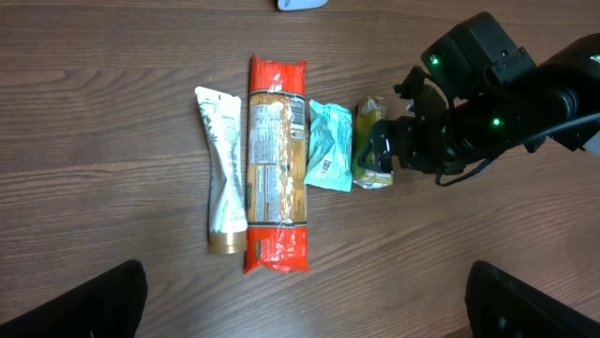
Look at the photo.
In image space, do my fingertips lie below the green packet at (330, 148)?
yes
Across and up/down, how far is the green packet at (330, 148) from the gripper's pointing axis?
right by 43 millimetres, then down by 95 millimetres
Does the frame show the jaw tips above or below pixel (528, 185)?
below
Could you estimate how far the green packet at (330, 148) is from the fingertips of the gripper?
354 millimetres
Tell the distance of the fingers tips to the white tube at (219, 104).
346 millimetres
